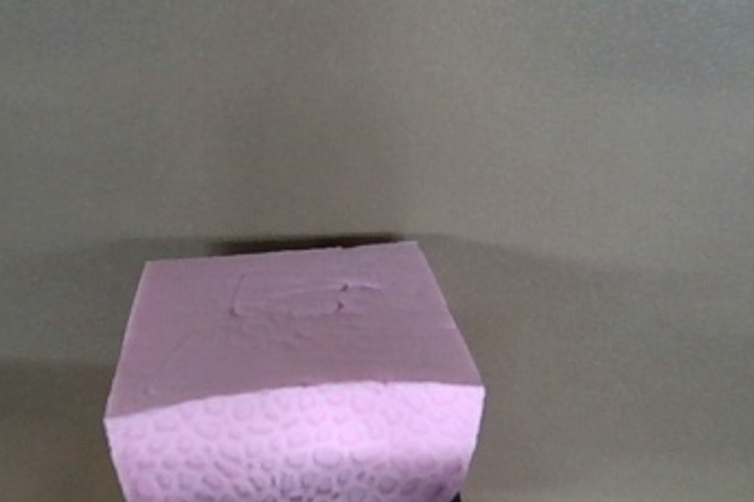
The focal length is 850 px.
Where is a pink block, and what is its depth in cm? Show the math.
Pixel: (296, 402)
Opposite edges: (124, 487), (467, 461)
Span in the image = sqrt((467 - 124)**2 + (487 - 461)**2) = 344 px
Real span ~ 5.4 cm
Depth = focal length * real span / span in the image = 850 * 5.4 / 344 = 13.3 cm
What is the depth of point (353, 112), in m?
0.191
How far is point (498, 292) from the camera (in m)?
0.203
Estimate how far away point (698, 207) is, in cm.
19.3
